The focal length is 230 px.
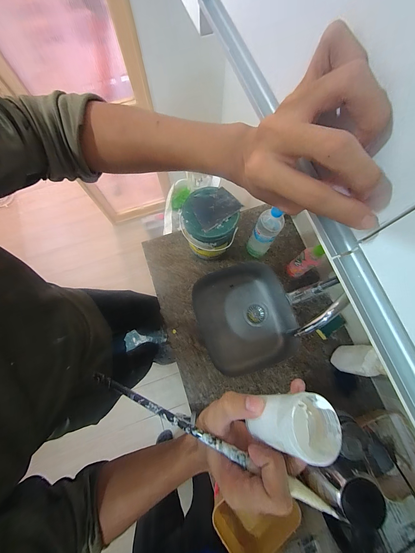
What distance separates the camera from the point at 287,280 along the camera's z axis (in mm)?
889

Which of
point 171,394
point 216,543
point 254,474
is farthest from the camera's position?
point 171,394

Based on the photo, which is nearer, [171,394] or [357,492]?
[357,492]

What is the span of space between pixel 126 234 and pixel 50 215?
91.3 centimetres

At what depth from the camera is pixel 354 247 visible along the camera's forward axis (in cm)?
20.6

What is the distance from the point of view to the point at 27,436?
11.71 inches

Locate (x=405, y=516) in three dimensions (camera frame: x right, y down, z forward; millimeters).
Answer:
(585, 708, 674)

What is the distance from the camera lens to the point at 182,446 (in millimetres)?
257

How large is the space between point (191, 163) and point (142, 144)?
58 millimetres

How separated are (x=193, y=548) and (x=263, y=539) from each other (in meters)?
0.286

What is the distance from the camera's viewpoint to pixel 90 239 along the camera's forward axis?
2.038 m

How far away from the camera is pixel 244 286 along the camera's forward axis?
3.623ft

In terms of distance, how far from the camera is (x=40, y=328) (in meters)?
0.353

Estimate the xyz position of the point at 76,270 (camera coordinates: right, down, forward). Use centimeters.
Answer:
(-110.4, -4.7, 192.4)

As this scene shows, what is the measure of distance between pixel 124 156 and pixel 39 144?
90 mm

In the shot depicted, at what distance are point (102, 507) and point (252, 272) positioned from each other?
907 mm

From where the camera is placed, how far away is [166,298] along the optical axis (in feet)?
2.813

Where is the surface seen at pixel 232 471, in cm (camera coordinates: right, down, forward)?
(2.0, 15.7, 18.4)

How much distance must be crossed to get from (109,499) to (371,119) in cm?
44.0

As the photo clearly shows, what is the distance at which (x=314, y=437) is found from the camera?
0.556ft

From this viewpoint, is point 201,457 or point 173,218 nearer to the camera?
point 201,457

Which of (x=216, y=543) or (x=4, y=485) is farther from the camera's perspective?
(x=216, y=543)

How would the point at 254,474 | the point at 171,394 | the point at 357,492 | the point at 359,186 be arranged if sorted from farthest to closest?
the point at 171,394
the point at 357,492
the point at 254,474
the point at 359,186
